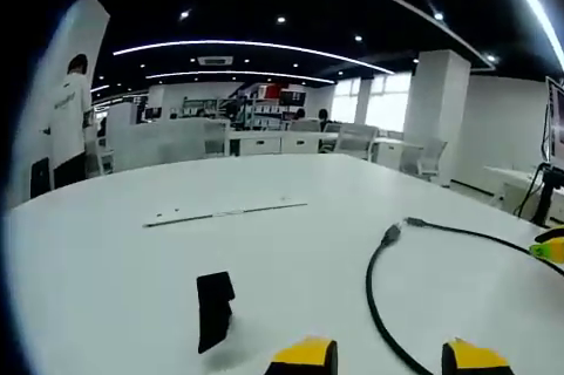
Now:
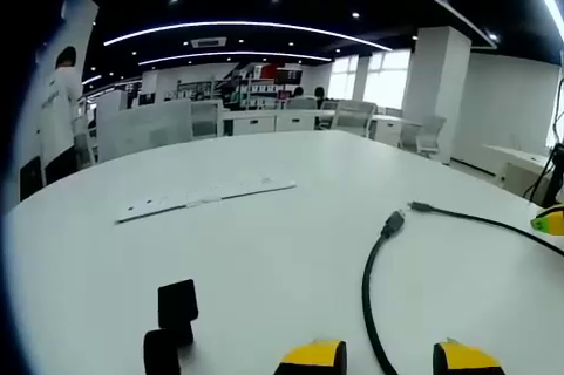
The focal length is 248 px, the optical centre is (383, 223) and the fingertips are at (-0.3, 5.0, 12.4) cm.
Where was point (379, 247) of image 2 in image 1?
[379, 254]
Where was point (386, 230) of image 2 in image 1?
[385, 240]
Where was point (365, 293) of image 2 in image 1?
[368, 292]
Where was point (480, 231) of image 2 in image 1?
[469, 243]
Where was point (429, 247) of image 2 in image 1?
[423, 255]
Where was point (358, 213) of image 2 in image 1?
[363, 228]
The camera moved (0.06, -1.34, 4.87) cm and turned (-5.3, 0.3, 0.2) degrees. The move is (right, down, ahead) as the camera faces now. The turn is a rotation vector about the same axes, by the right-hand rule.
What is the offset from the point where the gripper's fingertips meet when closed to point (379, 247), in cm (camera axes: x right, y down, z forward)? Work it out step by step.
In image 1: (379, 254)
Lens distortion: small
Corrected for the turn = (379, 254) rotated by (5.3, -0.3, -0.2) degrees = (378, 231)
Shift in y = 231 - 247 = -16 px
Pixels from centre = 231 - 223 = 8 px
Depth = (focal length × move down - pixels from centre × move ahead) / shift = (248 × (-1.34) - 8 × 4.87) / (-16) = (-332.32 - 38.96) / (-16) = -371.28 / (-16) = 23.2 cm
Right of the camera = (x - centre x) × depth / focal length = (379 - 383) × 23.2 / 248 = -0.4 cm
Down from the camera = (y - centre y) × depth / focal length = (247 - 223) × 23.2 / 248 = 2.2 cm
From the fingertips = (right, down, depth) - fingertips = (-0.4, 2.2, 23.2) - (-0.3, 5.0, 12.4) = (-0.1, -2.8, 10.8) cm
Between the fingers? no
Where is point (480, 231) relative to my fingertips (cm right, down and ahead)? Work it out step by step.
In image 1: (469, 243)
Lens distortion: small
Corrected for the turn = (469, 243) rotated by (5.3, -0.3, -0.2) degrees = (467, 220)
Shift in x = 467 - 480 = -13 px
Pixels from centre = 467 - 383 = 84 px
Depth = (focal length × move right - pixels from centre × move ahead) / shift = (248 × 0.06 - 84 × 4.87) / (-13) = (14.88 - 409.08) / (-13) = -394.2 / (-13) = 30.3 cm
Right of the camera ≈ 12.5 cm
Down from the camera ≈ 1.0 cm
From the fingertips = (right, down, depth) - fingertips = (12.5, 1.0, 30.3) - (-0.3, 5.0, 12.4) = (12.8, -4.0, 17.9) cm
Between the fingers? no
